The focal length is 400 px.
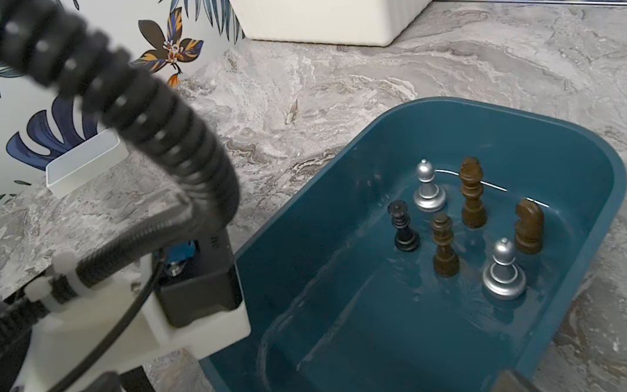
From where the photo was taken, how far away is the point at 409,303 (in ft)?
0.888

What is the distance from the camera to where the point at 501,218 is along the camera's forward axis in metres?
0.292

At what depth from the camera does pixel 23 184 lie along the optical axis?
0.615m

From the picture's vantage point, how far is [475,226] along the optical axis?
0.961 ft

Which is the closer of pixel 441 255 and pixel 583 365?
pixel 583 365

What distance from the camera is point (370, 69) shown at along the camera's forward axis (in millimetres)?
508

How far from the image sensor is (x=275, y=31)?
0.629 m

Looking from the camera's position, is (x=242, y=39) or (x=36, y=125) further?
(x=242, y=39)

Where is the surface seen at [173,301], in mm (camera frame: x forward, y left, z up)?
(152, 53, -37)

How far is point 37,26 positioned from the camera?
0.047 meters

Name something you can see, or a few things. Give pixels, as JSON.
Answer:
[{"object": "small clear lid", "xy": [84, 168]}]

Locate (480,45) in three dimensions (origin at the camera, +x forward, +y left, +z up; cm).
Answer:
(46.8, -20.2, 17.1)

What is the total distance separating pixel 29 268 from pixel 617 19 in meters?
0.686

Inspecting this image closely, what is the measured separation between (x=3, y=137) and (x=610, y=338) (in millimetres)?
734

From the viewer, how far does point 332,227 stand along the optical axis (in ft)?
1.008

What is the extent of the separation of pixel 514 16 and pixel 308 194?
39.5cm

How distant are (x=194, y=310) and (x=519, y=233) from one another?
0.212 meters

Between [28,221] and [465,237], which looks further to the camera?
[28,221]
